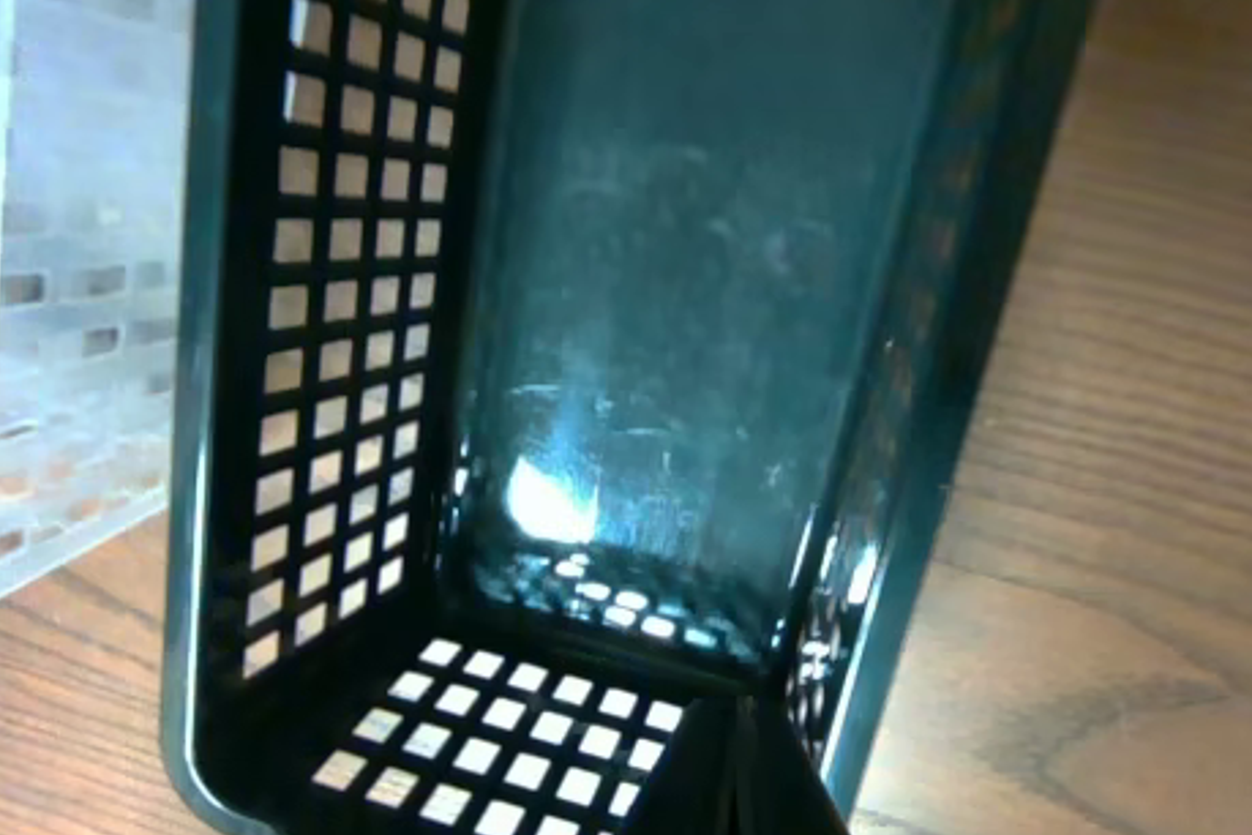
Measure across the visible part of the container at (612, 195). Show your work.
Real size: about 13.0 cm
Opposite edges: (179, 418), (955, 453)
Apparent size = sqrt((955 - 179)^2 + (453 - 418)^2) = 777 px
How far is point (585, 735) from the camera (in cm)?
21.0
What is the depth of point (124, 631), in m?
0.273
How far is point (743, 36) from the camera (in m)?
0.202
